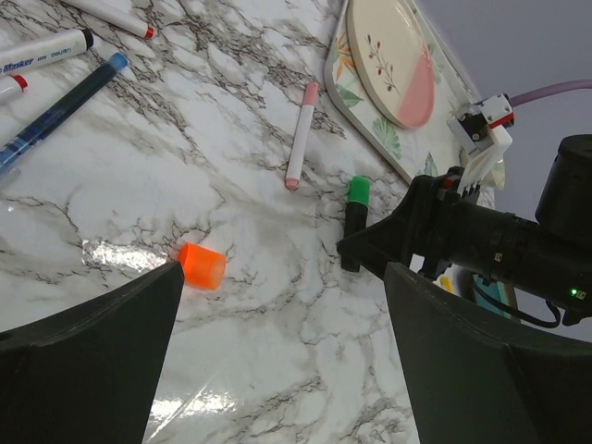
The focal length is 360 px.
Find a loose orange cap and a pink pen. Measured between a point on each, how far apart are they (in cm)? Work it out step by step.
Loose orange cap: pixel (203, 266), depth ≈ 24.8 cm
Pink pen: pixel (302, 133), depth ≈ 35.1 cm
Difference in the image plane ≈ 13.6 cm
Depth difference = 35.1 − 24.8 = 10.3 cm
Distance = √(difference in the image plane² + depth difference²) = √(13.6² + 10.3²) = 17.1 cm
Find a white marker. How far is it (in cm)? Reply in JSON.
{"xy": [42, 51], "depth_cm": 20.2}
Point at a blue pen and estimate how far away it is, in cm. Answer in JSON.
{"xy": [65, 106], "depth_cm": 20.6}
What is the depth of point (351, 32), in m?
0.43
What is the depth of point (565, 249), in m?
0.26
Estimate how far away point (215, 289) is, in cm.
25.7
